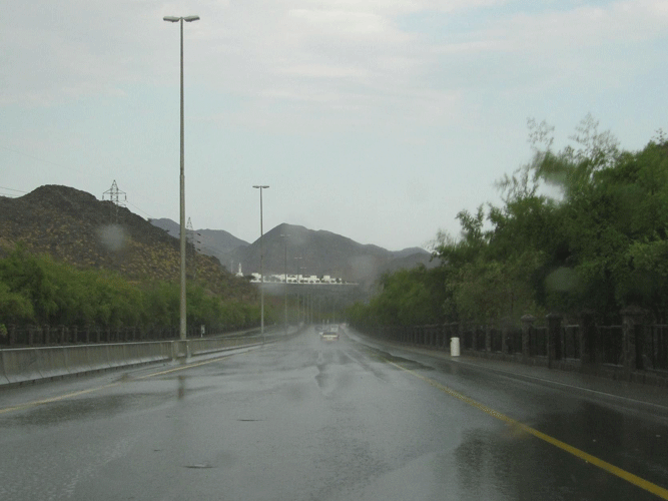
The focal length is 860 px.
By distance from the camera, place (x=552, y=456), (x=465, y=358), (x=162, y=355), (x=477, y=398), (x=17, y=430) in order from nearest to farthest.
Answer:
1. (x=552, y=456)
2. (x=17, y=430)
3. (x=477, y=398)
4. (x=162, y=355)
5. (x=465, y=358)

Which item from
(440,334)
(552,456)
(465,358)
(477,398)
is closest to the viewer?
(552,456)

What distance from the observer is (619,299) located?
26.1 m

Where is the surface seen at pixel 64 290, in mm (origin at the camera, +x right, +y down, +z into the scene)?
(-24404, 3585, 78495)

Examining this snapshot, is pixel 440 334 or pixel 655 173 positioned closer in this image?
pixel 655 173

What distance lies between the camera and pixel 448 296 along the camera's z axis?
71722 millimetres

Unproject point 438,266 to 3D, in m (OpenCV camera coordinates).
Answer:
(9.01, 1.34, 74.60)

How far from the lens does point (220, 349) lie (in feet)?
190

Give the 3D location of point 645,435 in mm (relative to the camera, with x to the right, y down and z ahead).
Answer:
(4373, 2594, 12082)

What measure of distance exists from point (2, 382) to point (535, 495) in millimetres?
14904

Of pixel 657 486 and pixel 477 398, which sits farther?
pixel 477 398

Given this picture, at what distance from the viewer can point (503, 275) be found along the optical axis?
49344 mm

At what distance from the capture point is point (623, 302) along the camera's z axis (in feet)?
86.4

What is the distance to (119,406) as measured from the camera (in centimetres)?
1552

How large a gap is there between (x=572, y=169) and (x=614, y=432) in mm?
17150

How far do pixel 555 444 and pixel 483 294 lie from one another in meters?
40.3

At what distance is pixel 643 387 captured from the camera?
19.8 m

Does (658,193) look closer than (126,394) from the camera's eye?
No

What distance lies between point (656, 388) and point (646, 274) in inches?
230

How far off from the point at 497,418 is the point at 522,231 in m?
15.1

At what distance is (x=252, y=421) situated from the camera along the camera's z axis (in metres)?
13.3

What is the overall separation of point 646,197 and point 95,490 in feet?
71.1

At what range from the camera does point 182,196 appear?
3979cm
